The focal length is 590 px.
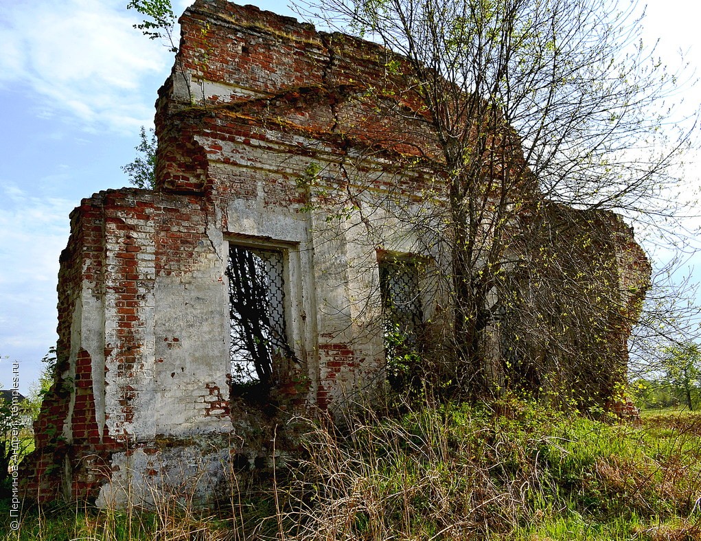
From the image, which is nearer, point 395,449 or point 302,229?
point 395,449

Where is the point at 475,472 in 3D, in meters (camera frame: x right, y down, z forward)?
(1.03, 1.66, 4.89)

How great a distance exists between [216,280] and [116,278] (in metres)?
1.06

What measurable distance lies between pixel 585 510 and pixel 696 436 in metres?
2.58

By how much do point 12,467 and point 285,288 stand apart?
11.2ft

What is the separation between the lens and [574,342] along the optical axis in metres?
7.29

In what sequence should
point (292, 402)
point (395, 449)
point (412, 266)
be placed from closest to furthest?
point (395, 449), point (292, 402), point (412, 266)

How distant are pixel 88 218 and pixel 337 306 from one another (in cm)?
299

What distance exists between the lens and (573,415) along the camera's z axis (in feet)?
22.7

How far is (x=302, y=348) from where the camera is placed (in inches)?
281

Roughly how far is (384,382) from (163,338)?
2698 mm

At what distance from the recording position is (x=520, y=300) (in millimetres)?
6957

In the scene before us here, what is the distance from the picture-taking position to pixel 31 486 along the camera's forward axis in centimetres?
576

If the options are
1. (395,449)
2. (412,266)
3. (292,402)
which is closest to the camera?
(395,449)

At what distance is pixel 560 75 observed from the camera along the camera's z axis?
7195 millimetres

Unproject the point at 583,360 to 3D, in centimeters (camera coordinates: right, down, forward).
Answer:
(273, 106, 696)

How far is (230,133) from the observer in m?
7.01

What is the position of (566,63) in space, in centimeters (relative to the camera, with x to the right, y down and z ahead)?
(261, -251, 719)

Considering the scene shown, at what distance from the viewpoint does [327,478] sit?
17.1 ft

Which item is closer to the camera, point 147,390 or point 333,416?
point 147,390

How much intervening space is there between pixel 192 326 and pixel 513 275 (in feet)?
12.1

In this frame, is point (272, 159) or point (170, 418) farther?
point (272, 159)

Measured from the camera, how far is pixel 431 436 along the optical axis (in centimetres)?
550
